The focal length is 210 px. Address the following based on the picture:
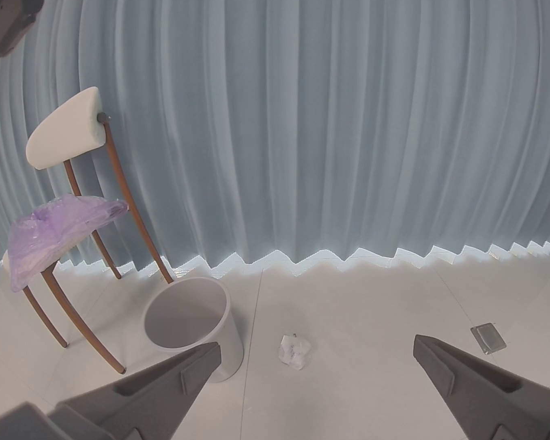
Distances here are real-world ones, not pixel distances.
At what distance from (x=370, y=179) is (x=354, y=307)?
1.555 ft

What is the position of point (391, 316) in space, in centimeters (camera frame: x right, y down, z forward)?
(37.8, 32.0, 57.9)

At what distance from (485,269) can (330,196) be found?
2.612 feet

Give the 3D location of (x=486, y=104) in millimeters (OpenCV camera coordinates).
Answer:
(704, -444, 455)

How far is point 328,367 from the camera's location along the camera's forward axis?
482 millimetres

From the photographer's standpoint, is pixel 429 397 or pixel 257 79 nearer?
pixel 429 397

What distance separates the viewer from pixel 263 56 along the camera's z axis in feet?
1.904

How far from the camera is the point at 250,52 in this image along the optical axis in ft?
1.855

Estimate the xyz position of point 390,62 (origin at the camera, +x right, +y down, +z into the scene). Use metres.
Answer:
(0.327, -0.502, 0.506)

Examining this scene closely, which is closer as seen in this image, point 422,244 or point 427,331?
point 427,331

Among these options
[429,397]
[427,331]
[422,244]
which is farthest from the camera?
[422,244]

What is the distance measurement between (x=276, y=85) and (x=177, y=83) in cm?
31.0

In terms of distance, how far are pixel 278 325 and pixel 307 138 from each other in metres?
0.617

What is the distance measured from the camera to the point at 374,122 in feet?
2.014

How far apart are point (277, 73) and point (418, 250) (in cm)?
88.2

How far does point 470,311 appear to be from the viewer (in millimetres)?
492

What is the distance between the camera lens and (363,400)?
0.377 m

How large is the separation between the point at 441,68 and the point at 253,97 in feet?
2.007

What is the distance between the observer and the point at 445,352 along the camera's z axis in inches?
2.07

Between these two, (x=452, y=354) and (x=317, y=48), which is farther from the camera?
(x=317, y=48)

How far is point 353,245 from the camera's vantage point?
844mm

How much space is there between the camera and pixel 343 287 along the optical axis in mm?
741

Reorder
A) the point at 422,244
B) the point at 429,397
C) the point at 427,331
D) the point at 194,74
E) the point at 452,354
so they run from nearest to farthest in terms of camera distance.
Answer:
the point at 452,354 → the point at 429,397 → the point at 427,331 → the point at 194,74 → the point at 422,244
